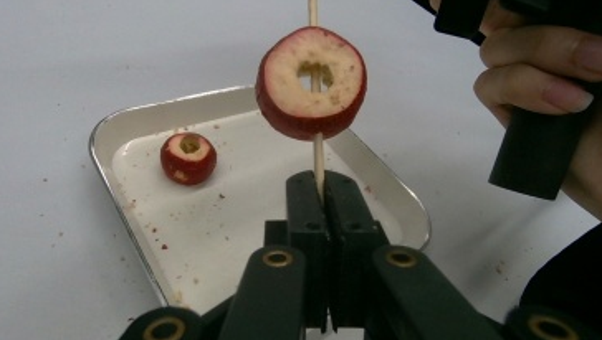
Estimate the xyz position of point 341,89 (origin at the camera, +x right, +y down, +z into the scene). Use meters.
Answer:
(0.009, -0.018, 0.082)

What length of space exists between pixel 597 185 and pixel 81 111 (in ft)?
0.847

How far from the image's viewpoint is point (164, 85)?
24.9 centimetres

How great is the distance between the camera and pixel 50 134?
193mm

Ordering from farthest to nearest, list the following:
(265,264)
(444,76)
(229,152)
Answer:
(444,76), (229,152), (265,264)

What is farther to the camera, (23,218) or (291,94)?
(23,218)

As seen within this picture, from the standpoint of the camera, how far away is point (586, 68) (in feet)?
0.405

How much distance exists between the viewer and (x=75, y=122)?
0.670 ft

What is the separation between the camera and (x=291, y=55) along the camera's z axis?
8.2 centimetres

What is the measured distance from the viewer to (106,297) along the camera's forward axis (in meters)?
0.145

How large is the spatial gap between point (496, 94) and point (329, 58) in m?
0.093

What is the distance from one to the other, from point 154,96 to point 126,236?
111 millimetres

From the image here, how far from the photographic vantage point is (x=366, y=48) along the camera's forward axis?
380 mm

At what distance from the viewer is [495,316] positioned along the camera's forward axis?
19.7 centimetres

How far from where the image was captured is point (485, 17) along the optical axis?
15.3cm

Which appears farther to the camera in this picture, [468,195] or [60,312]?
[468,195]

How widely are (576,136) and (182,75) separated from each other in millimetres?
234

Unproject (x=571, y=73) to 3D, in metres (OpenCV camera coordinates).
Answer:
(0.092, -0.033, 0.127)

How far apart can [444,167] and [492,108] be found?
13.1cm

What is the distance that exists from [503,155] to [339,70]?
0.096 meters

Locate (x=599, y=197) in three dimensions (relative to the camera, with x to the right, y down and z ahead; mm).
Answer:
(112, 10, 141)

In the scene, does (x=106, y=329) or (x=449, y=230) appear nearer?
(x=106, y=329)

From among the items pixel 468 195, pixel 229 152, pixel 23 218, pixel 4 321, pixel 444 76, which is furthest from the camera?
pixel 444 76
